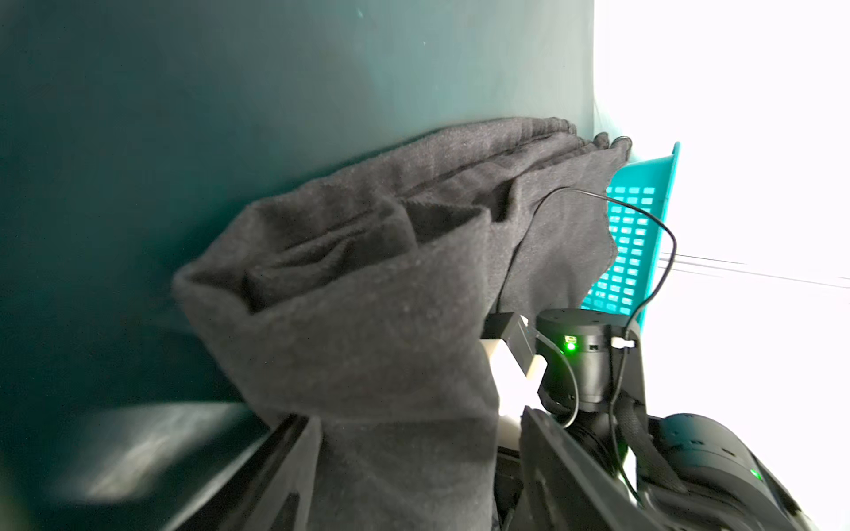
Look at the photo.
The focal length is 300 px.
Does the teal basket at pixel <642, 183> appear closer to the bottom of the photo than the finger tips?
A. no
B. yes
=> A
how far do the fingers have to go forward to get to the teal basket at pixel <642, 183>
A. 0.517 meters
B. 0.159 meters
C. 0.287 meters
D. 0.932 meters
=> C
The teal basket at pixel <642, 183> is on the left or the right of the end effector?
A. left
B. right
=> B
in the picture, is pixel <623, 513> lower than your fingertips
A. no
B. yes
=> B
